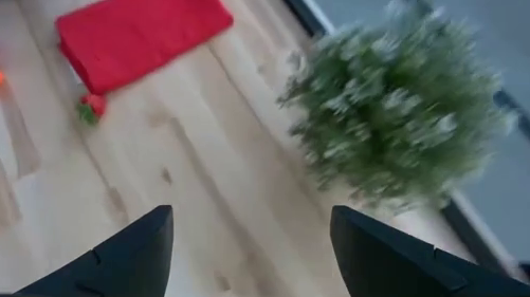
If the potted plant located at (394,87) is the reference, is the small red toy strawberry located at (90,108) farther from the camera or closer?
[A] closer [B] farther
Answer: [B]
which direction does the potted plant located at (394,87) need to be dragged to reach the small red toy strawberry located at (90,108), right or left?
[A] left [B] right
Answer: [A]
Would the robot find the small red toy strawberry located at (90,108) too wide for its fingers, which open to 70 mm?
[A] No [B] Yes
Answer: [A]
